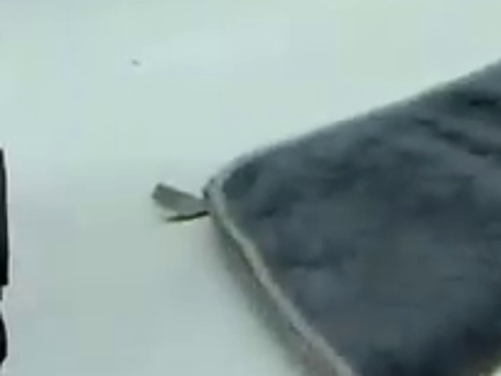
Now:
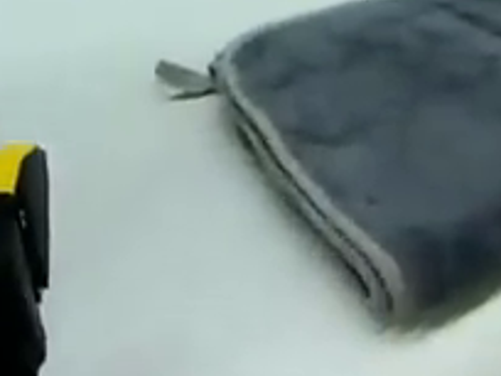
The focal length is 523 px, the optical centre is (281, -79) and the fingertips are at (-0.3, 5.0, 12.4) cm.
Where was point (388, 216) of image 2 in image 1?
[359, 338]
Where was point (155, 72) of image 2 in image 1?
[153, 195]
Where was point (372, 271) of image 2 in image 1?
out of view
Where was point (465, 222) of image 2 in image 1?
[431, 342]
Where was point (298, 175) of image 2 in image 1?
[280, 300]
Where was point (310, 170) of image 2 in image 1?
[291, 295]
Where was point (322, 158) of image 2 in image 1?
[303, 281]
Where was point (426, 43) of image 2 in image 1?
[404, 165]
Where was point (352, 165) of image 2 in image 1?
[329, 289]
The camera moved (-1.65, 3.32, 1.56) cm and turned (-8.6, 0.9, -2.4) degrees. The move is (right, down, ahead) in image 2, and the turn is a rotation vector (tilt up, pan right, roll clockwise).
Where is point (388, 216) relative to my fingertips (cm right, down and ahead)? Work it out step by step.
In image 1: (359, 338)
Lens distortion: large, but it has little effect on this depth
With the camera's turn undone = (359, 338) rotated by (8.6, -0.9, 2.4) degrees = (329, 224)
Disparity in x = 329 − 388 = -59 px
Pixels from centre = 329 − 281 = 48 px
Depth = (focal length × move right − pixels from centre × move ahead) / disparity = (523 × (-1.65) − 48 × 1.56) / (-59) = (-862.95 − 74.88) / (-59) = -937.83 / (-59) = 15.9 cm
Right of the camera ≈ 3.8 cm
Down from the camera ≈ 10.3 cm
From the fingertips = (right, down, depth) − fingertips = (3.8, 10.3, 15.9) − (-0.3, 5.0, 12.4) = (4.1, 5.3, 3.5) cm
Between the fingers? no
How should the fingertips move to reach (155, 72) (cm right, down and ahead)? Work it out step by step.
In image 1: (153, 195)
Lens distortion: too large to triangulate
Estimated depth ≈ 27.2 cm
Right of the camera ≈ -6.9 cm
Down from the camera ≈ 8.2 cm
From the fingertips = (right, down, depth) − fingertips = (-6.9, 8.2, 27.2) − (-0.3, 5.0, 12.4) = (-6.6, 3.2, 14.8) cm
Between the fingers? no
